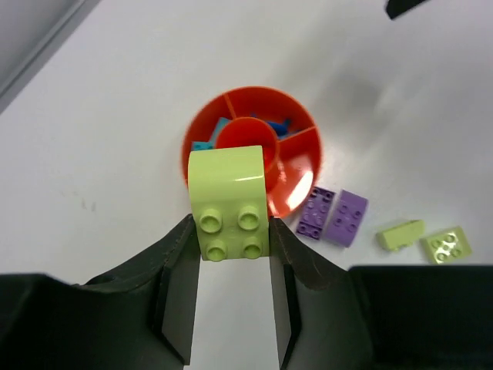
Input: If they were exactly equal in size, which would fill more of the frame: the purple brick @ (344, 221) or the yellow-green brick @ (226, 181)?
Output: The yellow-green brick.
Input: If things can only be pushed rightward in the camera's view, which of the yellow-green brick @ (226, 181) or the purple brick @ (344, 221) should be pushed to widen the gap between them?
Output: The purple brick.
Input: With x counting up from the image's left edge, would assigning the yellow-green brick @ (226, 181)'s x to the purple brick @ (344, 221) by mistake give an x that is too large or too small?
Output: Too small.
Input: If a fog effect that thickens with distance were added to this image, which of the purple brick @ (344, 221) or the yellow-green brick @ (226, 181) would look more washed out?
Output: The purple brick.
